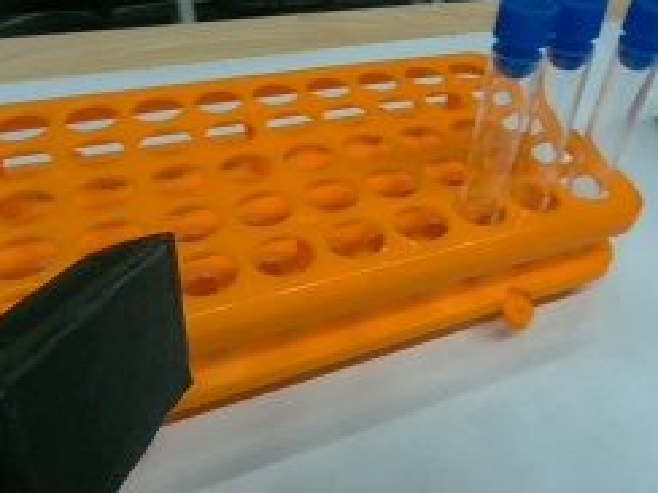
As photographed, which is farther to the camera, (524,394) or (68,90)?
(68,90)

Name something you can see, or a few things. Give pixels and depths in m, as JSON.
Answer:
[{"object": "orange rack", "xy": [179, 195], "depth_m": 0.196}]

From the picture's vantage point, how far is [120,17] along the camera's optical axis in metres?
1.818

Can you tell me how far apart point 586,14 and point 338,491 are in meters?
0.154

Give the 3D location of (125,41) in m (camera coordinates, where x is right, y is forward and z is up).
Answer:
(-0.134, 0.412, 0.137)

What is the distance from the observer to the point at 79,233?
0.184 m

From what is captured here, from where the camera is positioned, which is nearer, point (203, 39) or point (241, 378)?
point (241, 378)

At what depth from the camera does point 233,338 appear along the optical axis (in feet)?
0.551

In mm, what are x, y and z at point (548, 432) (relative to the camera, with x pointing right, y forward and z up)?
(73, 186, -62)

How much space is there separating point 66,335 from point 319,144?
0.160 metres

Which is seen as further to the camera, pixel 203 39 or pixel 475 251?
pixel 203 39

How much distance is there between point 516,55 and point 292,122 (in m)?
0.101

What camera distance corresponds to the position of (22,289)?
16.7 cm

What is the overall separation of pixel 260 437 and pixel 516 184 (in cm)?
11.8

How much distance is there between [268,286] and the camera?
0.168 metres

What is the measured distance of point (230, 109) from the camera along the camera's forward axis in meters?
0.253

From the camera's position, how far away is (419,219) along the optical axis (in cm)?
19.3

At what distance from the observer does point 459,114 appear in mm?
236
